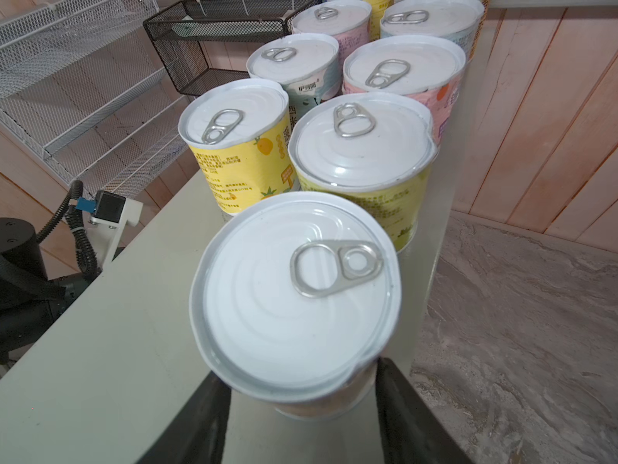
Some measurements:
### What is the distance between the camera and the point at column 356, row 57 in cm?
about 18.5cm

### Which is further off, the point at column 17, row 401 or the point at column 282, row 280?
the point at column 17, row 401

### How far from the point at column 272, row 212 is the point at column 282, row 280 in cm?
about 2.9cm

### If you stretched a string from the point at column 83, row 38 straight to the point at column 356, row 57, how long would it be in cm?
about 56.5cm

